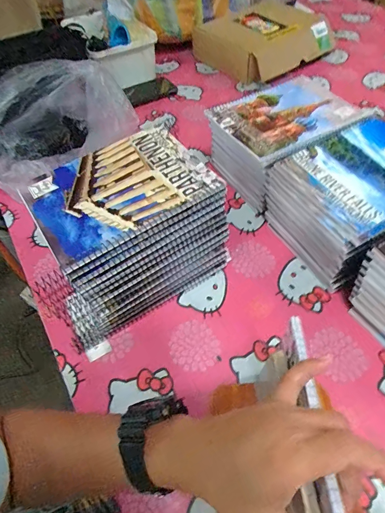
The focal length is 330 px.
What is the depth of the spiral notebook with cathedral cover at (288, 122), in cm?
51.5
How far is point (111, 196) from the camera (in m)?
0.379
